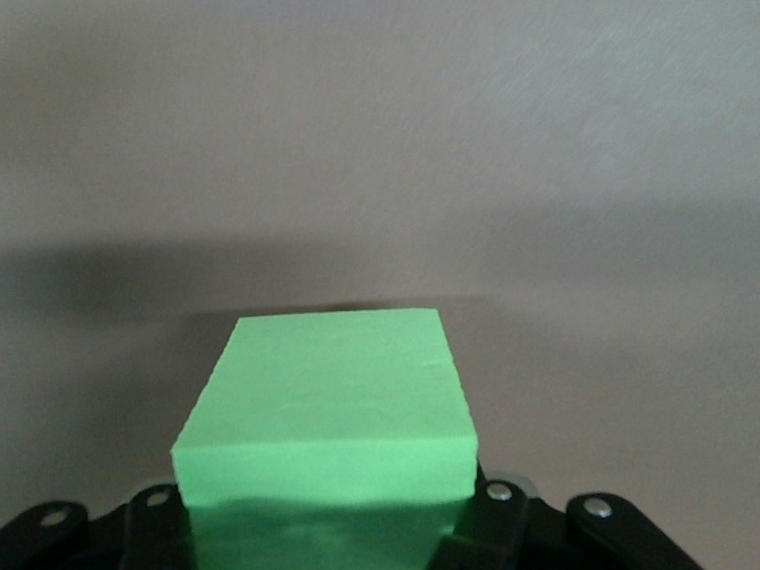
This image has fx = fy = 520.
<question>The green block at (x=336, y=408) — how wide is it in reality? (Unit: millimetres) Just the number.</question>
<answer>60</answer>
